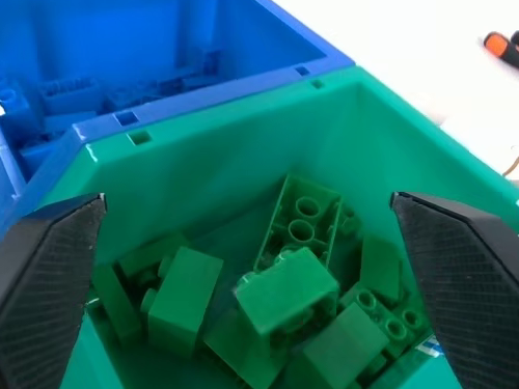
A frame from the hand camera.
> the green brick at (x=123, y=314), width
10 mm or so.
> How far into the scene is the green brick at (x=123, y=314), counting from the camera?
165 mm from the camera.
> The green brick at (x=123, y=314): how long?
Maybe 32 mm.
> Need to know the nearer one: the blue block at (x=175, y=22) or the green block at (x=304, y=221).
That would be the green block.
